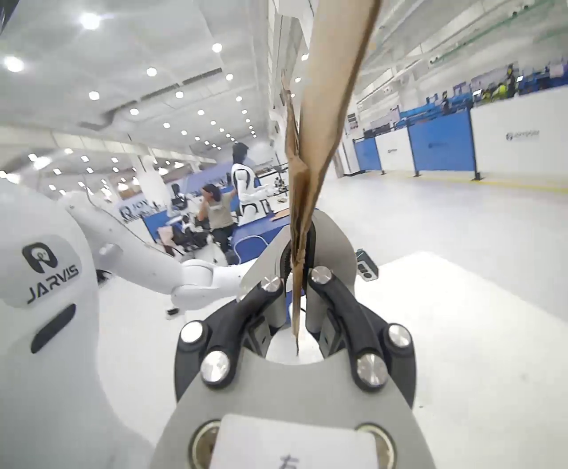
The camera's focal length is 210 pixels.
Input: The spot at pixel 194,275 and the spot at pixel 380,228: which of them is farther from the lens?
Output: spot at pixel 380,228
Input: Give me the range from the camera to the spot at pixel 431,445. Measure in metres.
Output: 0.32
Input: How much further from the lens than the spot at pixel 406,247 is the spot at pixel 353,129, in metres?
Output: 3.42
